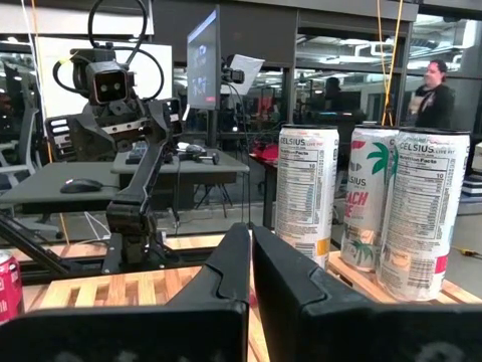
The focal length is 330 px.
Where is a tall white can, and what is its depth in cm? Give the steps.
Location: (374, 137)
Edges: (354, 265), (376, 126)
Size in the image = √((376 − 354)² + (265 − 126)²) = 141 px
Physical size ≈ 15.2 cm
Depth = focal length × physical size / size in the image = 330 × 15.2 / 141 = 35.6 cm
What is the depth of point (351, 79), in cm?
364.7
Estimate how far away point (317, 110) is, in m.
3.619
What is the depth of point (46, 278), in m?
0.637
